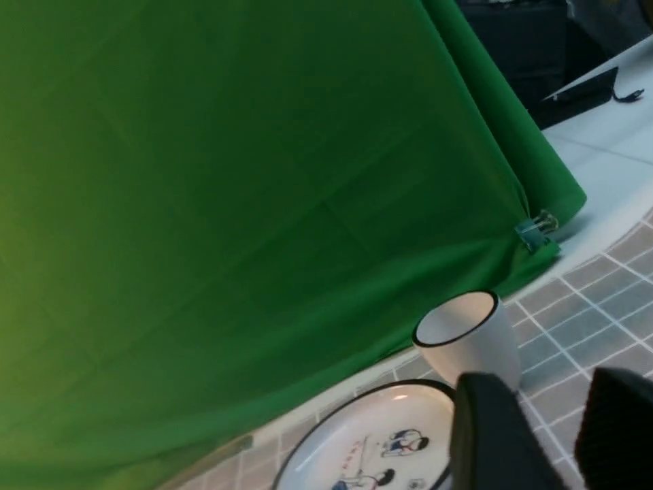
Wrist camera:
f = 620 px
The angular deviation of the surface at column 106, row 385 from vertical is 2 degrees.
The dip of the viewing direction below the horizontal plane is 13 degrees.
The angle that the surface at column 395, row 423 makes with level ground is 7 degrees.
